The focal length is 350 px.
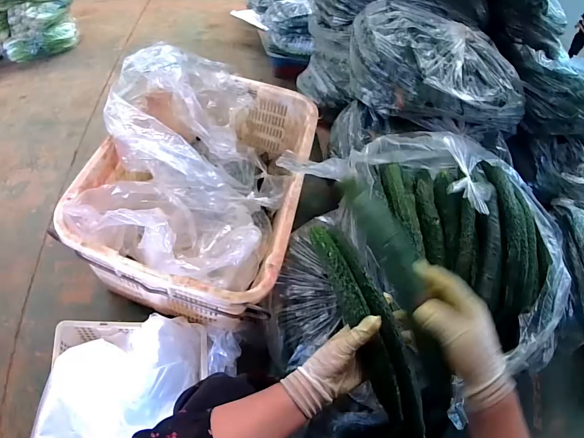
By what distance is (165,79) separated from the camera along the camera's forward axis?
846 mm

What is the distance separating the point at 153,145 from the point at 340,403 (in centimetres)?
67.3

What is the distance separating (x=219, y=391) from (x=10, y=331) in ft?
2.409

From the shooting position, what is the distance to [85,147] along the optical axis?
1.156 m

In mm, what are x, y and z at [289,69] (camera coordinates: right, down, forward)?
(20, -748, 1674)

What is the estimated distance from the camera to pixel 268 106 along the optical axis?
1.048m

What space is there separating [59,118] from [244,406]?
137.0 centimetres

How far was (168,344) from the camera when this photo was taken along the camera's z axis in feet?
2.127

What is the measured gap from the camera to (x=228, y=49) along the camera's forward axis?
1.806 metres

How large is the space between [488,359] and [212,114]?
0.891 metres

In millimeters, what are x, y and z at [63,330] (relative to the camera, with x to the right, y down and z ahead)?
(-494, 256, 634)

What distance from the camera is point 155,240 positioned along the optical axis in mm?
575

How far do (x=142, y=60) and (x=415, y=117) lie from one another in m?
0.722

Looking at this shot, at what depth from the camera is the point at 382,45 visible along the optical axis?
708mm

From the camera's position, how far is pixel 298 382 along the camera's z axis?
0.382m

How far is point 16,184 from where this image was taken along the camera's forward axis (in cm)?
98.7

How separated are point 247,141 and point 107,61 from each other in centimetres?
103.4

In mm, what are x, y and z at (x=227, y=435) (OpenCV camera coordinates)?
(-56, 235, 328)
